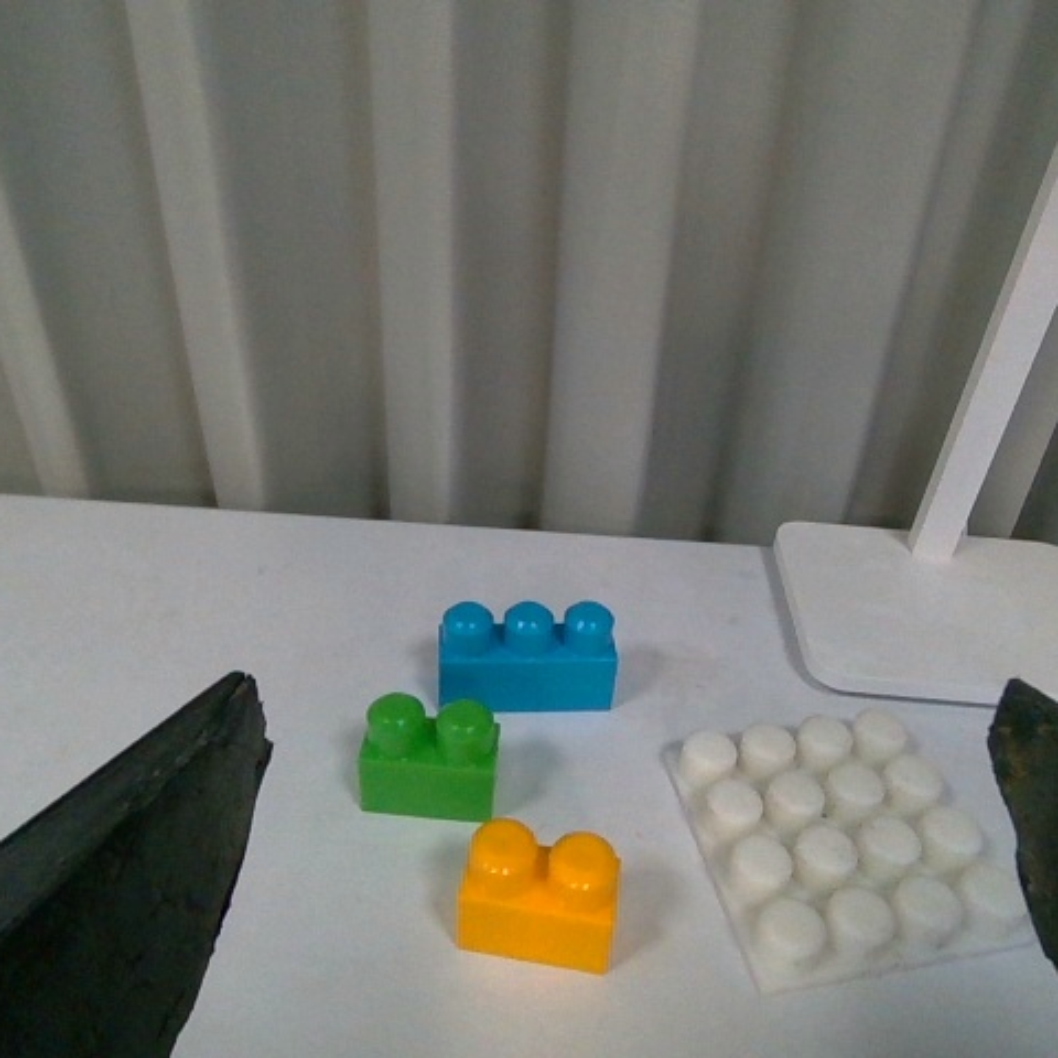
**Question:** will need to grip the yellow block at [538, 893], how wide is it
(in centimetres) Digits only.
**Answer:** 6.3

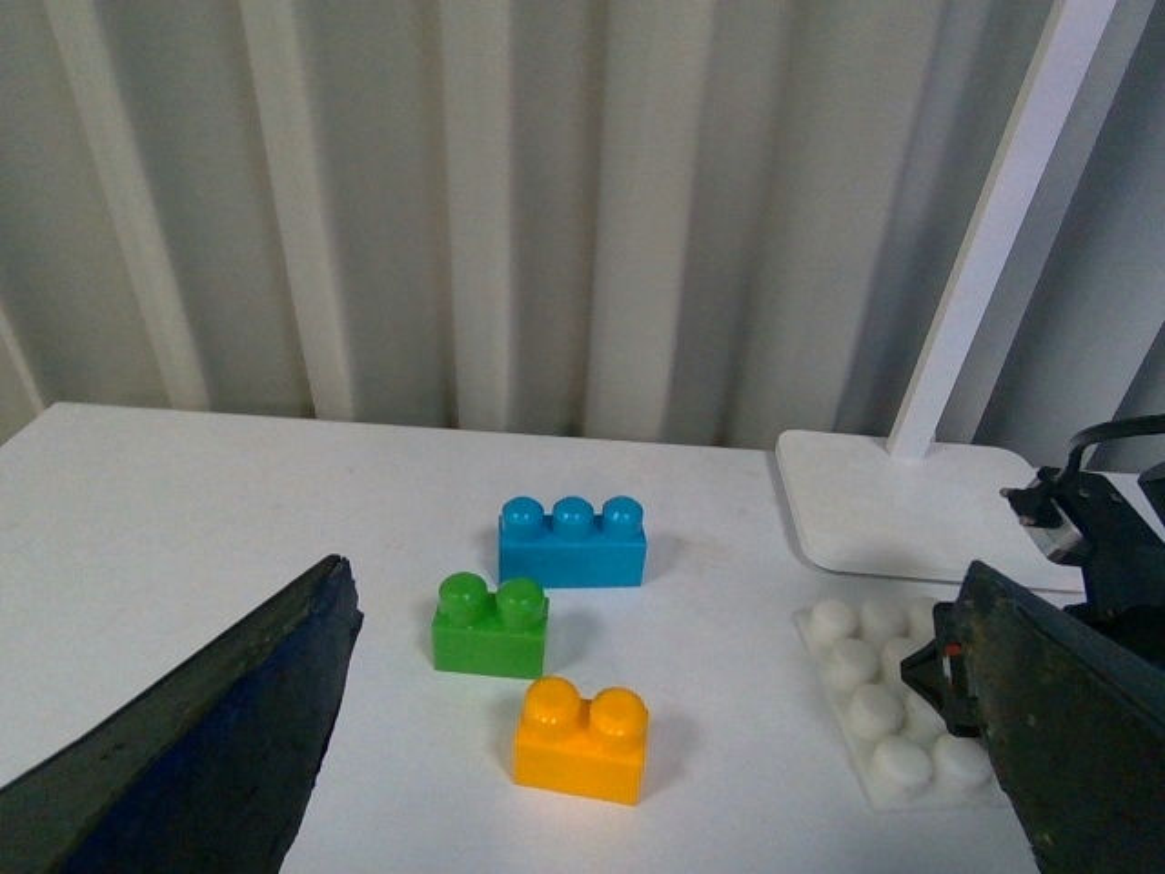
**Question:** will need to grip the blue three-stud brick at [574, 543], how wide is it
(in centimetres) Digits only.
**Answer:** 6.3

